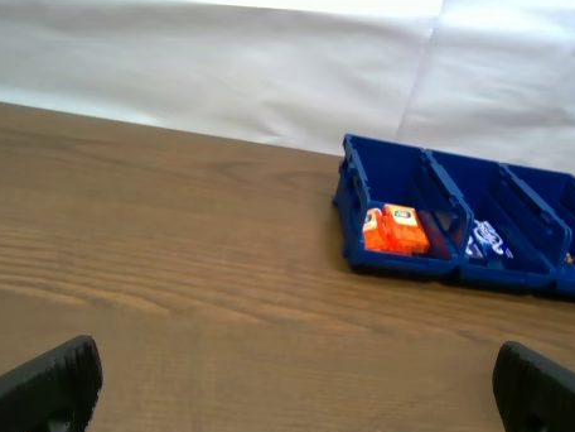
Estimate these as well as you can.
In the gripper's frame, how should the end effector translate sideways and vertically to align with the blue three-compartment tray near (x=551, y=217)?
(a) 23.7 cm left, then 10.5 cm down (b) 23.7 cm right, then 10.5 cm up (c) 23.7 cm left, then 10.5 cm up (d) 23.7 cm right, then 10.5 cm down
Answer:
(d) 23.7 cm right, then 10.5 cm down
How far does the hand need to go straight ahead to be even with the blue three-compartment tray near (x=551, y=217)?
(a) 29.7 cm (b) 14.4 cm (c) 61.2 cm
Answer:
(a) 29.7 cm
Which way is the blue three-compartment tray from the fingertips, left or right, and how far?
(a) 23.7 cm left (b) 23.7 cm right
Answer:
(b) 23.7 cm right
